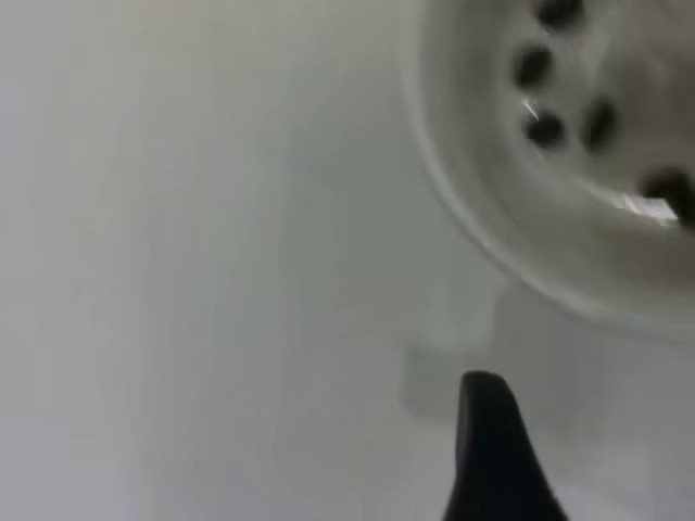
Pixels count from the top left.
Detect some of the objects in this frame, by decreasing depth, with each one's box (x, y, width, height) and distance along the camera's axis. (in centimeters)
white bowl: [403, 0, 292, 338]; 15.4 cm
small black object: [526, 111, 39, 37]; 15.3 cm
small black object: [514, 45, 39, 44]; 15.2 cm
small black object: [581, 99, 37, 53]; 14.9 cm

